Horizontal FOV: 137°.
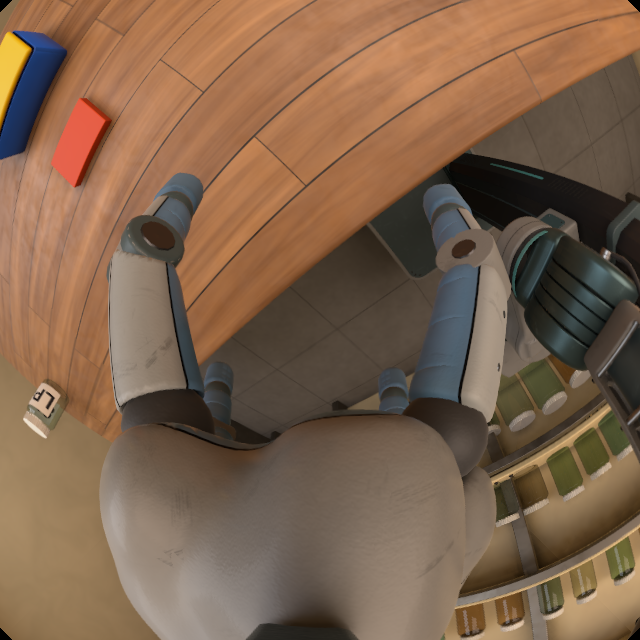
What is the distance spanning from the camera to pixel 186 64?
20.5 centimetres

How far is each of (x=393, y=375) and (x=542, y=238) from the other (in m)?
0.246

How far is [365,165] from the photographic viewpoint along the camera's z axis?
310 millimetres

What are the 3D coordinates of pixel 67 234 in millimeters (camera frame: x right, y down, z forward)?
(-483, -164, 331)

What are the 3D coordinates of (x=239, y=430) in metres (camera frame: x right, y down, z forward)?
(-0.683, 0.937, 2.070)

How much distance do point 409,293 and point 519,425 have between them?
884 mm

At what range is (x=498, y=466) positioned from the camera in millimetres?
758

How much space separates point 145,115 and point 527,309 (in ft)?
1.807

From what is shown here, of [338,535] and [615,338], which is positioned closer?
[338,535]

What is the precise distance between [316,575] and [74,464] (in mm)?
2647

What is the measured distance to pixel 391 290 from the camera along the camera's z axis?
135.5 centimetres

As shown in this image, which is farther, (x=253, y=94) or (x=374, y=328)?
(x=374, y=328)

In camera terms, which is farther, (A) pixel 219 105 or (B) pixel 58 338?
(B) pixel 58 338

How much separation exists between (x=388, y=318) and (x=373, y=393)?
0.680 m

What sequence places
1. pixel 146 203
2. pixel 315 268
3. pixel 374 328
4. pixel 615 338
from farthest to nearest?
pixel 374 328
pixel 315 268
pixel 146 203
pixel 615 338

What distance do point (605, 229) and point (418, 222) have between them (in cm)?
69.8

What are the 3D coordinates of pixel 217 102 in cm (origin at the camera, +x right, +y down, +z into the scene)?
(-13.3, -28.2, 24.8)

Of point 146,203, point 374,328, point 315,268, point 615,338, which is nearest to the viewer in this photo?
point 615,338

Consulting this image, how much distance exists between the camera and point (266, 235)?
36.9cm

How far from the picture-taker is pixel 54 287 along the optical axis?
0.395 m

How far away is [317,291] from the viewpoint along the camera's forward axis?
1.354 metres

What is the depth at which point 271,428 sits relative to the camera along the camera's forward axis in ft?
7.092

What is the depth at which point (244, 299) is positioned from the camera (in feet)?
1.425
